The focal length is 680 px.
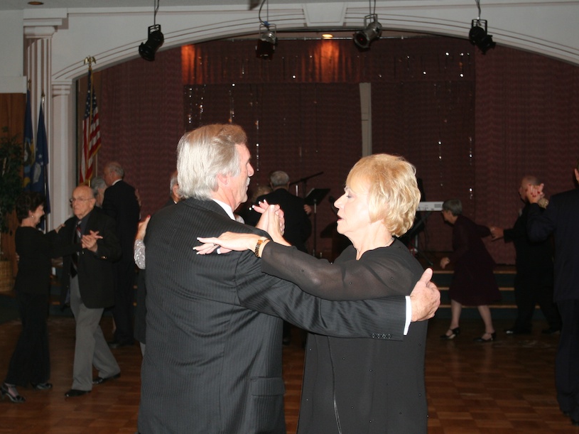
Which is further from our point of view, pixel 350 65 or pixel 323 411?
pixel 350 65

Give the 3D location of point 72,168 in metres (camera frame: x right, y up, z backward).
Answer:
(-2.93, 0.65, -9.22)

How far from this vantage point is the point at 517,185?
419 inches

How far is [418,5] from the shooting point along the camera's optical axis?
8.62m

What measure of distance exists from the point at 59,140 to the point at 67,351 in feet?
12.0

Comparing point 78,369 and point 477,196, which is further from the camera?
point 477,196

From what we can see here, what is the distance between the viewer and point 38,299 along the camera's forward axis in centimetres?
479

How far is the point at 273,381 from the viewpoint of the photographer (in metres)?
1.73

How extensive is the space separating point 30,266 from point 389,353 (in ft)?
11.8

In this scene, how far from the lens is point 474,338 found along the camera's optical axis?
6.96m

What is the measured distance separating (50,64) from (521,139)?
6924mm

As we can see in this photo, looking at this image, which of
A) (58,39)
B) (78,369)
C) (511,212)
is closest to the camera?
(78,369)

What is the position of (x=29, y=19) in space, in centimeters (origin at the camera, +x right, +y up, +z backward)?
(-335, 254, -878)

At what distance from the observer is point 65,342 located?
6666 millimetres

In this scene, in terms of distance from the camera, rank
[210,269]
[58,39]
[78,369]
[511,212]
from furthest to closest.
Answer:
[511,212] → [58,39] → [78,369] → [210,269]

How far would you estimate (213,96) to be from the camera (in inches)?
469

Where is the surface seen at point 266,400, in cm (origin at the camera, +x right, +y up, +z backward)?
(-6, -46, -170)

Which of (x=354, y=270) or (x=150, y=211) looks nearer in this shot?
(x=354, y=270)

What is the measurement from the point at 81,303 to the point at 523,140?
309 inches

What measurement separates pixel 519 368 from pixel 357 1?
502cm

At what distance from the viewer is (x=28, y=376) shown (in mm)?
4841

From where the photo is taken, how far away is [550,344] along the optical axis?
22.0 feet

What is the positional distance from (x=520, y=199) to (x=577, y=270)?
264 inches
